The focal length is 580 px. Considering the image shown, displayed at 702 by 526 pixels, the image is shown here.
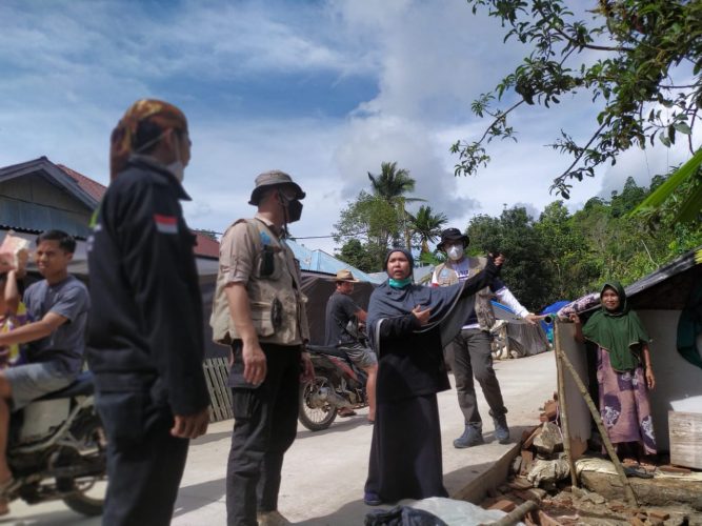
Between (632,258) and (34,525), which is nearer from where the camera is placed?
(34,525)

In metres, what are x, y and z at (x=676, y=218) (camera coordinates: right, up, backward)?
(2.04, 0.28, -3.66)

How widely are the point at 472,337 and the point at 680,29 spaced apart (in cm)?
288

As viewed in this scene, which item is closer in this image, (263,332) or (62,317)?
(62,317)

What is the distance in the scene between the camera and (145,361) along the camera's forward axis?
1.57 meters

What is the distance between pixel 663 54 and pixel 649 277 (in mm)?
2128

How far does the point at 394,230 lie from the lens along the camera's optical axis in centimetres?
3216

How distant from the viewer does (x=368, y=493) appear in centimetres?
370

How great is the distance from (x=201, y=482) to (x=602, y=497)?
11.5 feet

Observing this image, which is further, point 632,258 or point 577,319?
point 632,258

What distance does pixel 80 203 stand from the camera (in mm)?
2393

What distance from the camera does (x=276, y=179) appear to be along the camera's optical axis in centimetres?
285

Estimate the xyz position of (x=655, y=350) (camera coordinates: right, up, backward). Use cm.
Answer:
(318, -92, -610)

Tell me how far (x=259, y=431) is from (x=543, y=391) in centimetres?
765

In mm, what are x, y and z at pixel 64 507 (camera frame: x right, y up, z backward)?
(-804, -687, -1639)

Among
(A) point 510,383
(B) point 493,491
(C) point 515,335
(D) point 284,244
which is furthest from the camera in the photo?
(C) point 515,335

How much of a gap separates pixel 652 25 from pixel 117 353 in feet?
16.3

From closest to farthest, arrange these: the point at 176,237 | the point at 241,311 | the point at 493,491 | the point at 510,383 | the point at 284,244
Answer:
the point at 176,237 → the point at 241,311 → the point at 284,244 → the point at 493,491 → the point at 510,383

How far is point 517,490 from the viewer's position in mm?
4941

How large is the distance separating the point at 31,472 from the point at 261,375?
1043 mm

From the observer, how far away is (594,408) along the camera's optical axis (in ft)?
15.8

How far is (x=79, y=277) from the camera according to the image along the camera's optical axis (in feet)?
5.60

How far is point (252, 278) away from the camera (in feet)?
8.77
